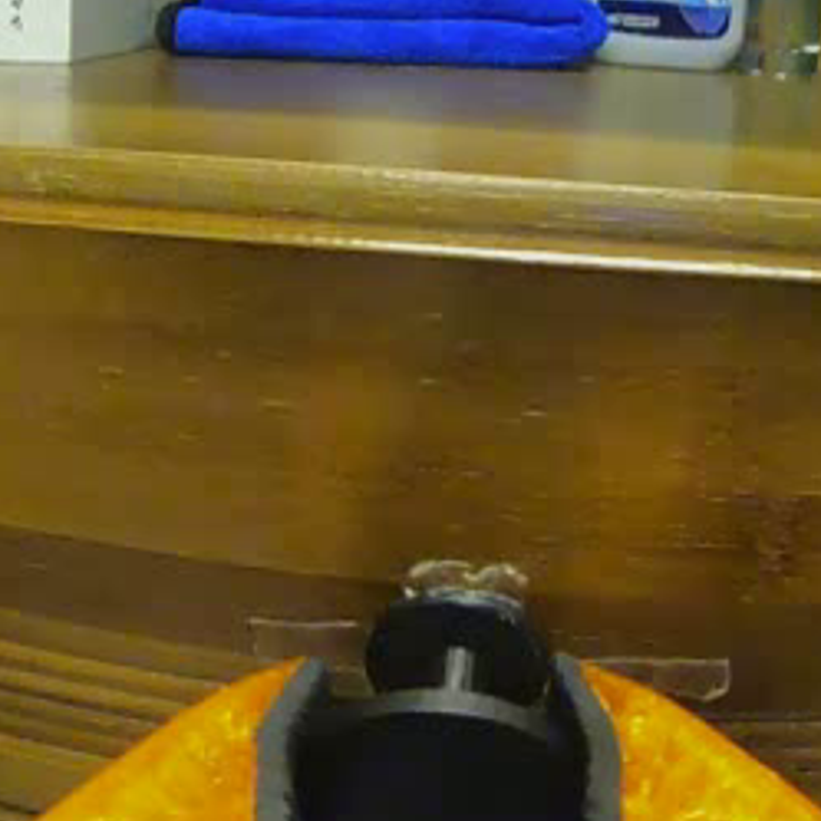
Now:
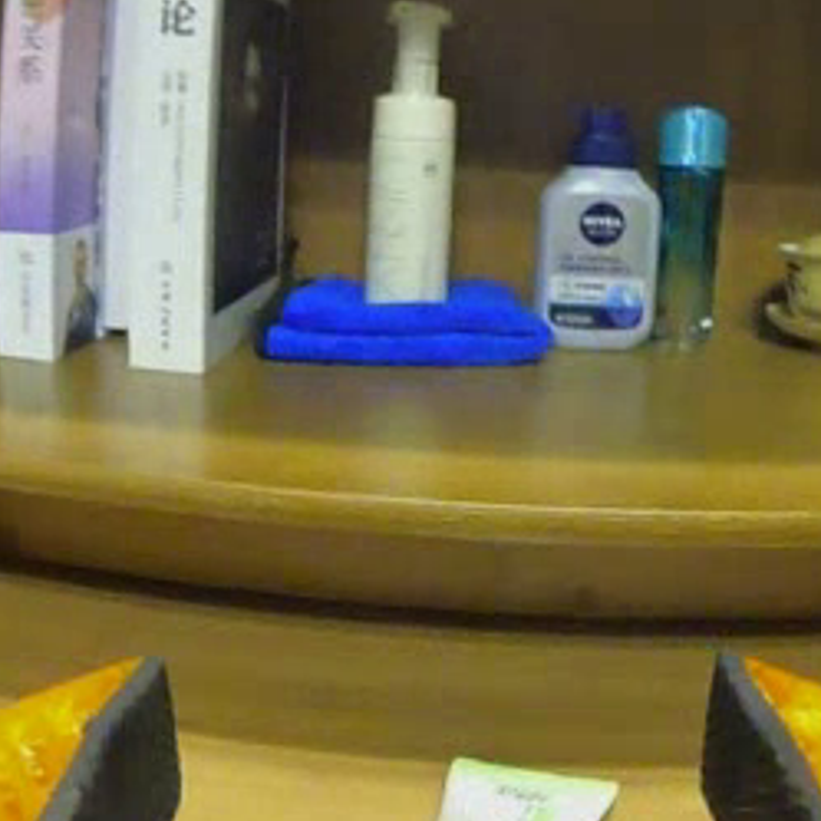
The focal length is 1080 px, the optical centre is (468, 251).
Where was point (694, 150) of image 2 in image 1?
out of view
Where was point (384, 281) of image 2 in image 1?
out of view
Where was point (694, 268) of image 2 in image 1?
out of view
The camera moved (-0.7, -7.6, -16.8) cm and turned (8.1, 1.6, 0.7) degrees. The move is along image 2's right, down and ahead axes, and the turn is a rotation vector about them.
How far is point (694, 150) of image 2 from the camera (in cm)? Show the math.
Same point in image 1: out of view, so can't triangulate
Estimated depth ≈ 55.7 cm
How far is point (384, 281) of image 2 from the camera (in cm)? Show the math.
Same point in image 1: out of view, so can't triangulate
Estimated depth ≈ 55.4 cm
